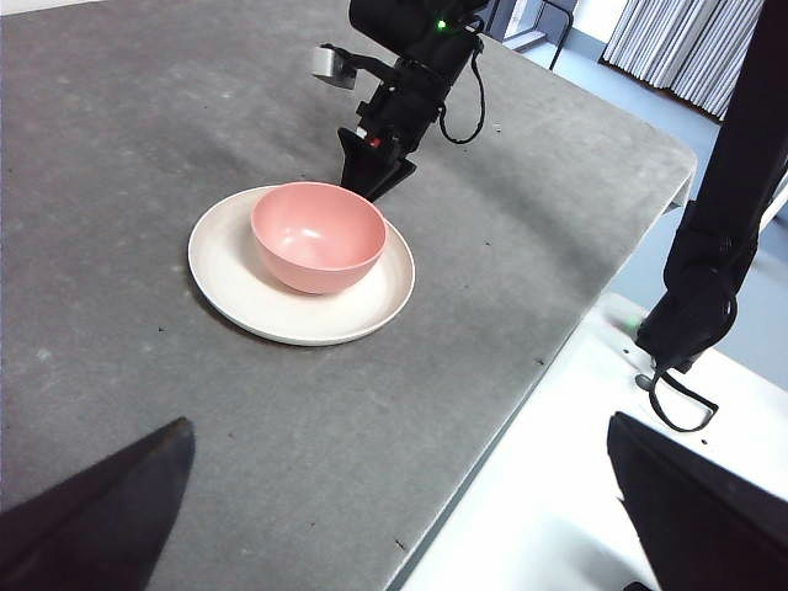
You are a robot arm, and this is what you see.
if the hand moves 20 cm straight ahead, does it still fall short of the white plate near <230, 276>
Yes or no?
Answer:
Yes
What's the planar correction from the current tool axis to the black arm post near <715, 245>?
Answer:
In the gripper's frame, pointing the fingers straight at the black arm post near <715, 245> calls for a shift of 26.0 cm right and 5.4 cm down.
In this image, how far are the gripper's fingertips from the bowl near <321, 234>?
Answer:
44.2 cm.
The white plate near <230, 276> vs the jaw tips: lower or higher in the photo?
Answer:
In the photo, the white plate near <230, 276> appears higher than the jaw tips.
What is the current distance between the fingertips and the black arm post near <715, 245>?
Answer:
The black arm post near <715, 245> is 44.0 cm away.
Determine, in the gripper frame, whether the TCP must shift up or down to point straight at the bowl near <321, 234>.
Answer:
For pointing at the bowl near <321, 234>, the required vertical shift in the tool frame is down.
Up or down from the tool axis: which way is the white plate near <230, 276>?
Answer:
To aim directly at the white plate near <230, 276>, the end effector must shift, in its own frame, down.
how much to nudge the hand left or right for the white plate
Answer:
Something like 15.4 cm left.
